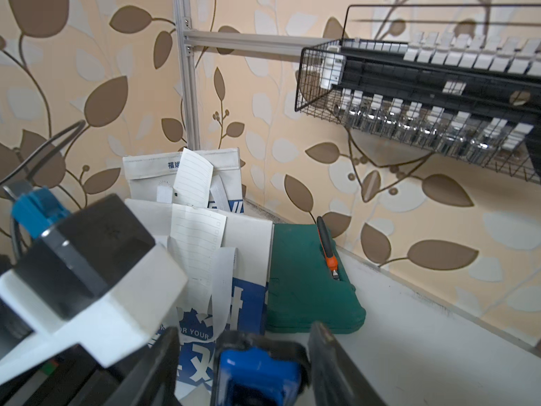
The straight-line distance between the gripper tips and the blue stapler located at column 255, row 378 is 2.0 centimeters.
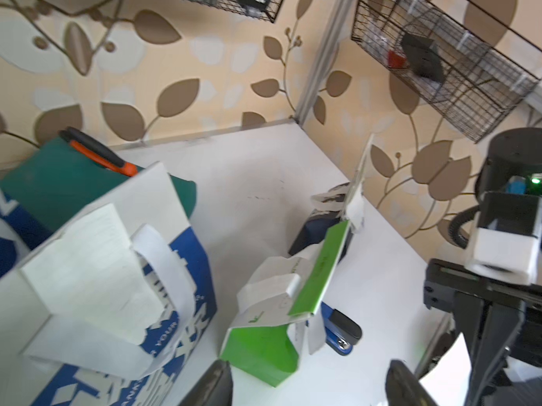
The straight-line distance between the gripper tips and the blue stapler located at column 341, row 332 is 39.1 centimeters.
